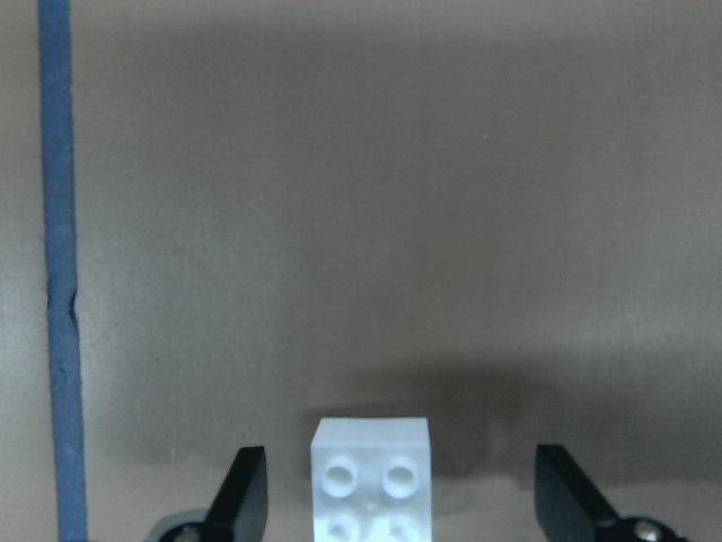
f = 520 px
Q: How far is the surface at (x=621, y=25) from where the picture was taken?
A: That's 5.8 in.
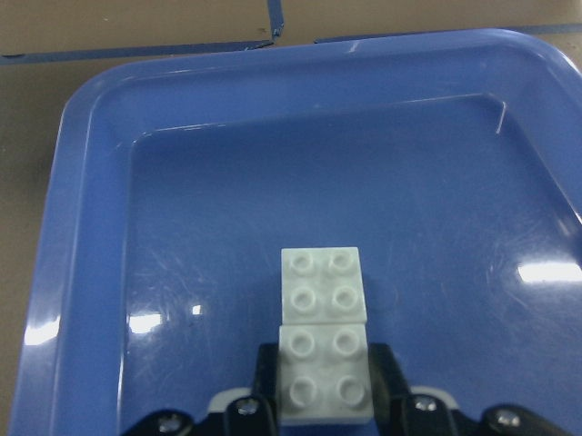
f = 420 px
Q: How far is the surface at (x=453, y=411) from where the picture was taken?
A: That's 4.4 in.
